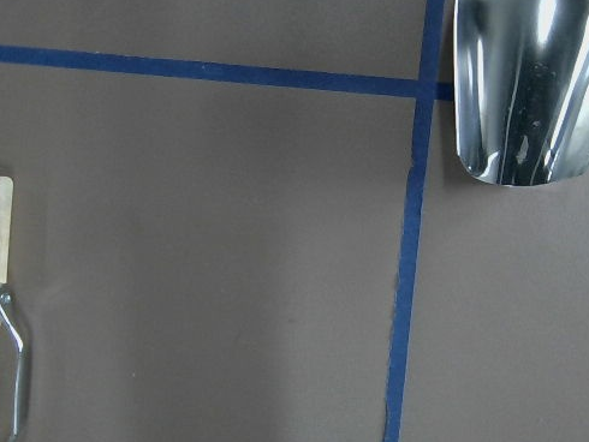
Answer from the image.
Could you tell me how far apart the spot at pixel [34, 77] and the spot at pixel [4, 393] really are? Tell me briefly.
188 millimetres or so.

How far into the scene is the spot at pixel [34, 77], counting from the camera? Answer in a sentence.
The spot at pixel [34, 77] sits about 324 millimetres away.

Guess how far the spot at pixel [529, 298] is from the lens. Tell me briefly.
Roughly 319 millimetres from the viewpoint.

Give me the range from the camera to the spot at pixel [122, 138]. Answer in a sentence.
The depth is 324 millimetres.

